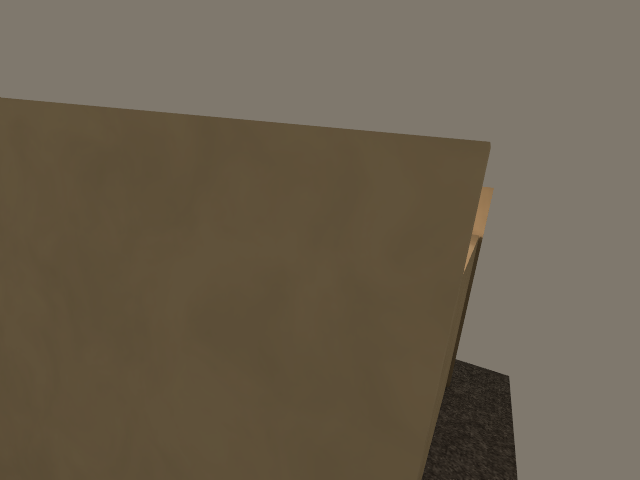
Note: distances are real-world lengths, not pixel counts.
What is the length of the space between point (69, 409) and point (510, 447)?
3.800 meters

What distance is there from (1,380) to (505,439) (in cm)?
411.8

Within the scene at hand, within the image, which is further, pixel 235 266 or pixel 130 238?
pixel 130 238

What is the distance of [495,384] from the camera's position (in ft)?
15.771

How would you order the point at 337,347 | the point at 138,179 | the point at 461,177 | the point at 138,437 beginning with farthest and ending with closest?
the point at 138,437
the point at 138,179
the point at 337,347
the point at 461,177

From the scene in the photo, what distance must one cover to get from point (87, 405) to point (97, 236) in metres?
0.685

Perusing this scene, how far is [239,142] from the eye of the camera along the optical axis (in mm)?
1037

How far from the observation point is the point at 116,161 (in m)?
1.254

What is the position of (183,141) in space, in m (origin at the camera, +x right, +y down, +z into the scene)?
(-0.411, -0.297, 1.122)

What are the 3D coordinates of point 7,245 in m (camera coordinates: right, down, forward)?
(-1.335, 0.023, 1.591)

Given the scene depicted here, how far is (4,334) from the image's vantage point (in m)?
1.675

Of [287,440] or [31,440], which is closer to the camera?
[287,440]

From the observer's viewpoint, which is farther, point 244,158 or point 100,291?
point 100,291

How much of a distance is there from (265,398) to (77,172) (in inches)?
40.93

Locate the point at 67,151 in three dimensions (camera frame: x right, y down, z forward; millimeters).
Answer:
(-921, -323, 1358)

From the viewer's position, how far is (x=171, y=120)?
3.720ft

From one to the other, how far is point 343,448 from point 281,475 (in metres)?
0.241

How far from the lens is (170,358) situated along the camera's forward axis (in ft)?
4.066

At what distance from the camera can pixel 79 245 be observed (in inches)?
54.47

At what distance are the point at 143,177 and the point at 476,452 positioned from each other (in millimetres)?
3755

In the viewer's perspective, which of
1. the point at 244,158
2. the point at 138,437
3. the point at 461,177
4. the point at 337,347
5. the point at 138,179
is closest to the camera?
the point at 461,177

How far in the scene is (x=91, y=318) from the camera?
1.397 meters

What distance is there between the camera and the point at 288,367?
1043mm
